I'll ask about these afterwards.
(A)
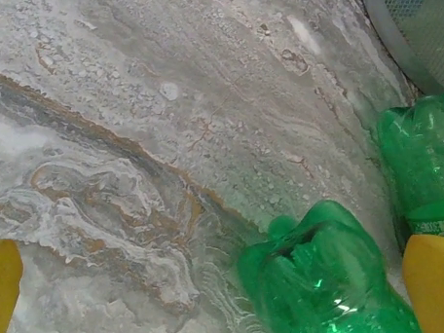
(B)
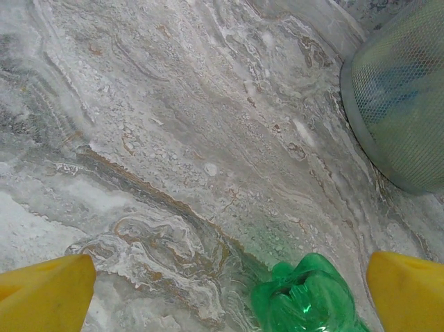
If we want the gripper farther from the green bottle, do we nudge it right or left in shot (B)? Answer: left
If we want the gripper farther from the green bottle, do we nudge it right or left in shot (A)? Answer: left
